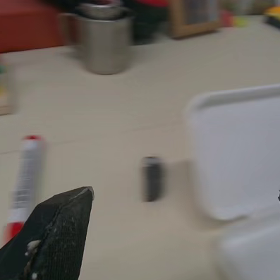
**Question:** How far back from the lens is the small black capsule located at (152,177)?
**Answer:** 21.9 centimeters

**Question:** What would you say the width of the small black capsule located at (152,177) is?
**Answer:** 1.6 centimeters

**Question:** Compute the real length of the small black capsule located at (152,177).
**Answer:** 3.7 centimeters

